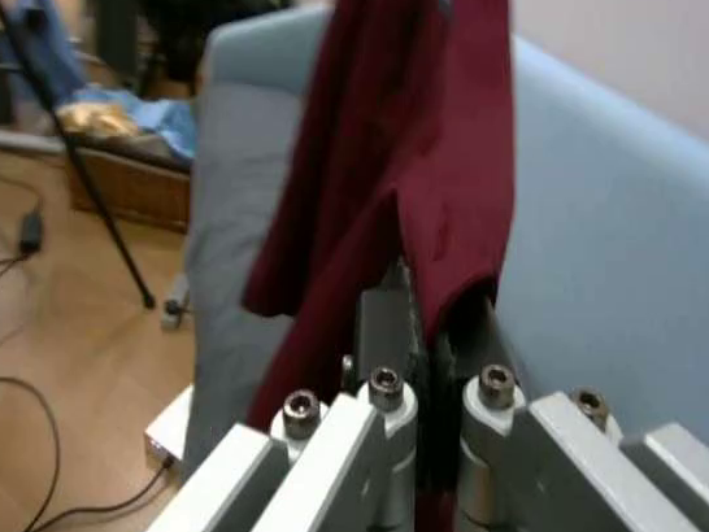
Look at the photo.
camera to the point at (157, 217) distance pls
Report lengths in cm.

The point at (157, 217) sits about 144.1 cm away.

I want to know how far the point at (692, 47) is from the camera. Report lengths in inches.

It's about 26.3 in away.

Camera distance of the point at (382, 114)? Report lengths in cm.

17.5 cm.

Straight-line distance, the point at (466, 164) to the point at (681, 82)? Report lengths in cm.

Straight line: 78.3 cm.

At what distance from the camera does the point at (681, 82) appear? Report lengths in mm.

Roughly 685 mm from the viewpoint.

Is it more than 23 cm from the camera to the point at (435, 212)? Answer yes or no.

no

